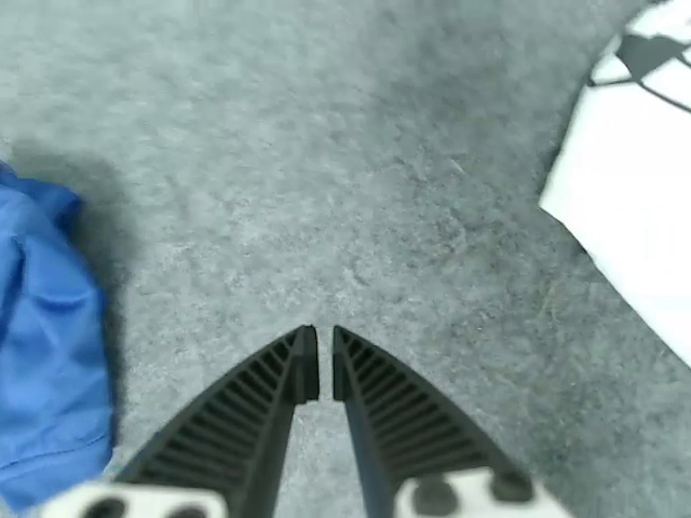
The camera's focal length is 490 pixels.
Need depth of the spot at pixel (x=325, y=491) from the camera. Its depth is about 277 mm.
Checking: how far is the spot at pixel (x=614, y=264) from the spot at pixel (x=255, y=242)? Just about 192 mm.
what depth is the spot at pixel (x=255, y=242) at I'd say 278 mm.
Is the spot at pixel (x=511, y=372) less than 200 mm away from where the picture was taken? no
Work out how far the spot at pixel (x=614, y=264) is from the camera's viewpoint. The depth is 251 mm.
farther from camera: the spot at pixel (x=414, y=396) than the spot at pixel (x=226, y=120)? no
